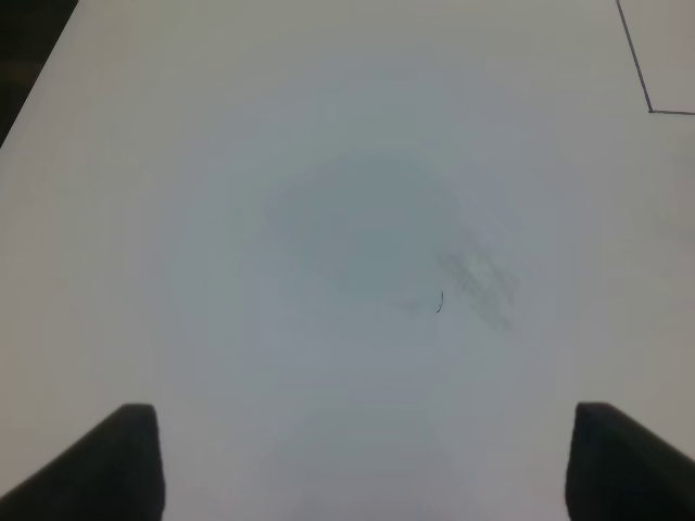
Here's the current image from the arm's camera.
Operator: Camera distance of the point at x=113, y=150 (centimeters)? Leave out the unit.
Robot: 47.0
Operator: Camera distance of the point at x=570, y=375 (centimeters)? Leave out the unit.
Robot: 36.9
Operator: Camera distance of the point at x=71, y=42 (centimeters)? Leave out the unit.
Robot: 53.9
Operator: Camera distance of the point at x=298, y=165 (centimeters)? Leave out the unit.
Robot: 46.0
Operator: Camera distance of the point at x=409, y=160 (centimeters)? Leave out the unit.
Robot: 46.1
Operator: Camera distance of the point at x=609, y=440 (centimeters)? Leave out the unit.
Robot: 10.5
